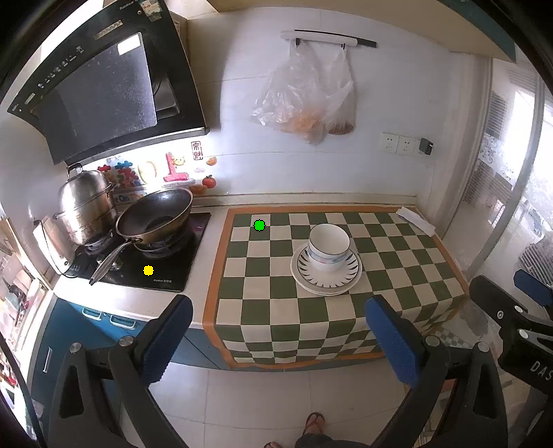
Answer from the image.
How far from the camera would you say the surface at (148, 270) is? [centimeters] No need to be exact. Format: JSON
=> {"estimate_cm": 60}
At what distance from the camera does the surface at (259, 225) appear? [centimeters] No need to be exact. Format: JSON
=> {"estimate_cm": 78}
